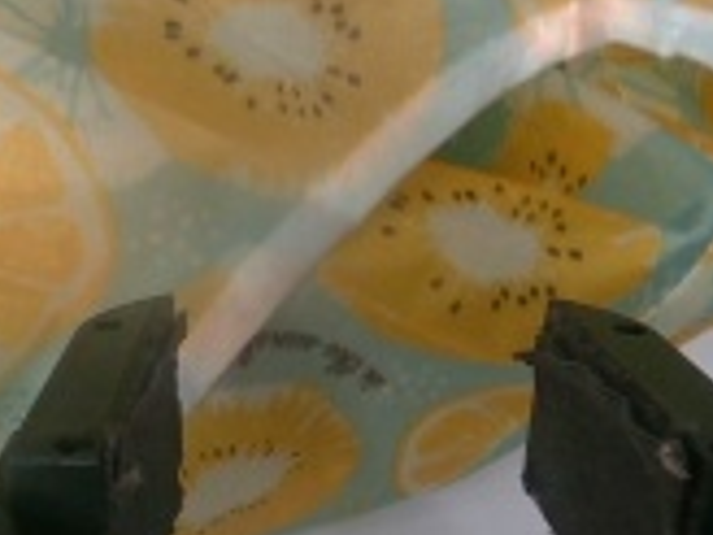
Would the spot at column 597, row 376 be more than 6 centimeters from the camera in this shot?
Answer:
yes
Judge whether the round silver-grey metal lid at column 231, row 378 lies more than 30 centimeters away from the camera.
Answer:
not in this picture
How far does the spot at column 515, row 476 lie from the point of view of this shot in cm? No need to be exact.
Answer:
around 21 centimeters
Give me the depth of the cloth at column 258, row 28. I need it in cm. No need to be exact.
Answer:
around 13 centimeters
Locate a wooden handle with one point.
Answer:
not in view
